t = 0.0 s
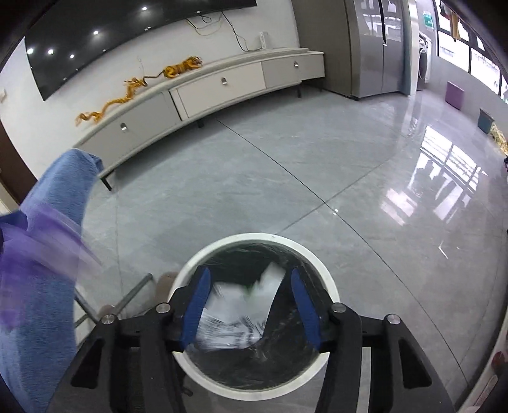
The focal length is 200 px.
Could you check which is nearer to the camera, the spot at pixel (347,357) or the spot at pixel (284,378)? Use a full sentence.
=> Looking at the spot at pixel (347,357) and the spot at pixel (284,378), what sits nearer the lens is the spot at pixel (347,357).
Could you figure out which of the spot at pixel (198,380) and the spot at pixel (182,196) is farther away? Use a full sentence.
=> Checking the spot at pixel (198,380) against the spot at pixel (182,196), the farther from the camera turns out to be the spot at pixel (182,196).
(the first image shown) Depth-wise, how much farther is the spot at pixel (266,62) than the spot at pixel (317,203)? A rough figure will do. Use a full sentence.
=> Along the optical axis, the spot at pixel (266,62) is offset behind the spot at pixel (317,203) by 29 centimeters.
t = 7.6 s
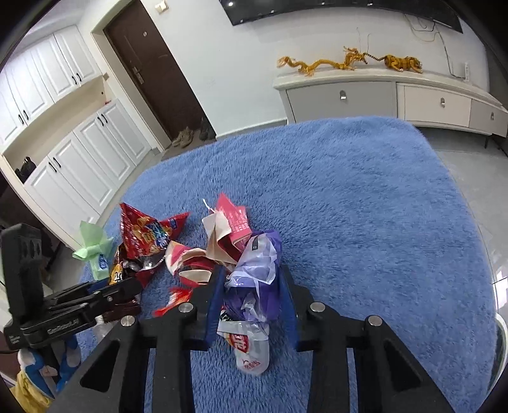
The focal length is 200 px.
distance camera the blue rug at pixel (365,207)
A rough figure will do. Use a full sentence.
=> The scene depth at the blue rug at pixel (365,207) is 15 centimeters.
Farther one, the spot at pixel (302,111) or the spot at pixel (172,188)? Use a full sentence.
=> In terms of distance to the camera, between the spot at pixel (302,111) and the spot at pixel (172,188) the larger belongs to the spot at pixel (302,111).
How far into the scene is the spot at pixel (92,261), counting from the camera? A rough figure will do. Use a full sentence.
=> Seen from the camera, the spot at pixel (92,261) lies at a depth of 22 centimeters.
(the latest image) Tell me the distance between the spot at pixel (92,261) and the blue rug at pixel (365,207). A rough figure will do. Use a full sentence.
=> Measured in 3D, the distance from the spot at pixel (92,261) to the blue rug at pixel (365,207) is 36 centimeters.
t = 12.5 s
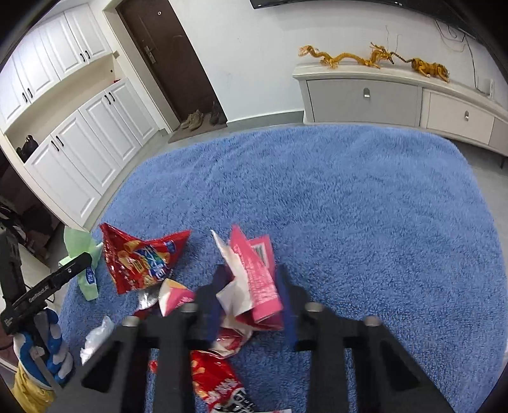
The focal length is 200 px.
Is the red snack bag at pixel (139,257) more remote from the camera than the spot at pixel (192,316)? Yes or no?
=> Yes
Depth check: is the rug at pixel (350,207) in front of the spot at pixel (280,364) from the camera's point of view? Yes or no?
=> No
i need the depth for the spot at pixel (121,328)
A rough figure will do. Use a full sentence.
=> The distance between the lens and the spot at pixel (121,328) is 6 centimeters.
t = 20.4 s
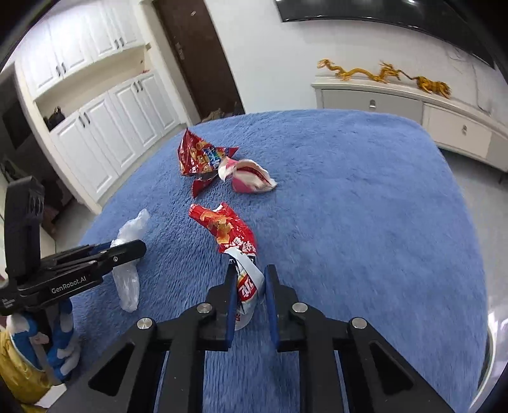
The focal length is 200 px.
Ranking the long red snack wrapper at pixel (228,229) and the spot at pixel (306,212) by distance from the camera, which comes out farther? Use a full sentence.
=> Of the pair the long red snack wrapper at pixel (228,229) and the spot at pixel (306,212), the one farther out is the spot at pixel (306,212).
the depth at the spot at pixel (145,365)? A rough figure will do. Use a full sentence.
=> From the viewpoint of this photo, the spot at pixel (145,365) is 5 centimeters away.
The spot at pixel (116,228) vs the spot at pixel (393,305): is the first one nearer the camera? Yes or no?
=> No
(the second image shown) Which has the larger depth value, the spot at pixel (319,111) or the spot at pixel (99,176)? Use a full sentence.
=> Of the spot at pixel (319,111) and the spot at pixel (99,176), the more remote from the camera is the spot at pixel (99,176).
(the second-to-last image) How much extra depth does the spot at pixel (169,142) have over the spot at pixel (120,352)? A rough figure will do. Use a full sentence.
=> The depth gap between the spot at pixel (120,352) and the farther spot at pixel (169,142) is 177 centimeters.
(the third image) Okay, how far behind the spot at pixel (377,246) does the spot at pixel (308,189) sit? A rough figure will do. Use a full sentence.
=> Subtracting the depth of the spot at pixel (377,246) from that of the spot at pixel (308,189) gives 5 centimeters.
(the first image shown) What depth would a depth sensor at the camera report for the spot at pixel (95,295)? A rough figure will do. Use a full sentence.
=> The scene depth at the spot at pixel (95,295) is 59 centimeters.
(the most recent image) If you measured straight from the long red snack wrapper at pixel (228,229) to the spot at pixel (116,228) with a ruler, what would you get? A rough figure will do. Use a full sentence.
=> Between the long red snack wrapper at pixel (228,229) and the spot at pixel (116,228), the distance is 24 centimeters.
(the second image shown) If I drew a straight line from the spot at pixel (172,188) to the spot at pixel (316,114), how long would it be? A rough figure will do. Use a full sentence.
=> In the real scene, the spot at pixel (172,188) and the spot at pixel (316,114) are separated by 87 centimeters, point to point.
